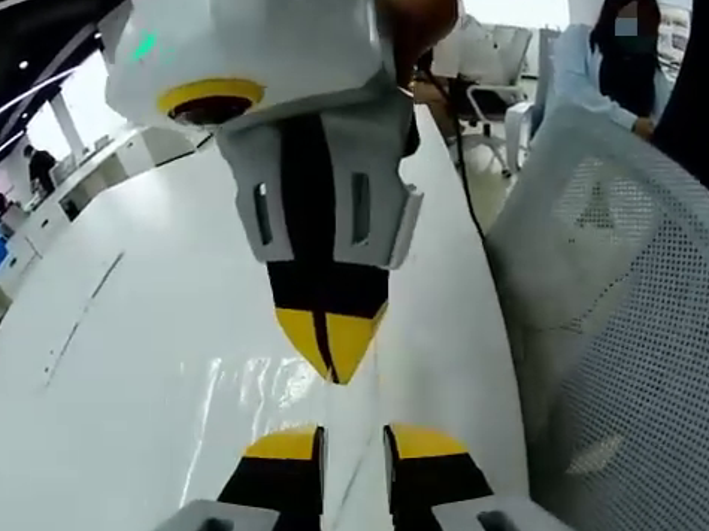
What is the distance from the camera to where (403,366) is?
0.225 m

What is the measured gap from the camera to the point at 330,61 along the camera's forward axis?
63 millimetres

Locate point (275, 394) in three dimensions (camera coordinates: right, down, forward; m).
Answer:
(-0.062, 0.100, 0.228)

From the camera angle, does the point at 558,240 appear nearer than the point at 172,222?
Yes

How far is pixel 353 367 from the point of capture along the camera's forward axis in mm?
153

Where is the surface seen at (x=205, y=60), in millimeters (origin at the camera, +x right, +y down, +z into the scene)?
(-30, -43, 50)

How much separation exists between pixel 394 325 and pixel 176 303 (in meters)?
0.256

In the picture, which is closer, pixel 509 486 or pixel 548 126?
pixel 509 486

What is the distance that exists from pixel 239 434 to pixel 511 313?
0.242 metres

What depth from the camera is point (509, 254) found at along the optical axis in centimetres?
27.2

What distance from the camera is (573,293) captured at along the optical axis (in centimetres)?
18.9

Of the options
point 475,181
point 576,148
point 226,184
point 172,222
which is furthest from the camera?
point 475,181

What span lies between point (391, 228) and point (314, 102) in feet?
0.175

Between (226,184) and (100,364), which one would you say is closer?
(100,364)

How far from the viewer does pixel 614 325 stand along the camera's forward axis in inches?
5.70

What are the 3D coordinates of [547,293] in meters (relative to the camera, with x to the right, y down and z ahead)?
(0.152, 0.020, 0.217)

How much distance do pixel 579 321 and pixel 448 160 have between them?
335 mm

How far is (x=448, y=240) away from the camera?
31.6 centimetres

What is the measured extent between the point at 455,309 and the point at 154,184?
0.825 m

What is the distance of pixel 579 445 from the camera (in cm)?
14.0

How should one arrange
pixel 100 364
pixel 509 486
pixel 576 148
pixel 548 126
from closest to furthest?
pixel 509 486
pixel 576 148
pixel 548 126
pixel 100 364

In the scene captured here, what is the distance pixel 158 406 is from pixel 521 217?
37.9 centimetres

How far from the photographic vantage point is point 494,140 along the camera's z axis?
1941 mm
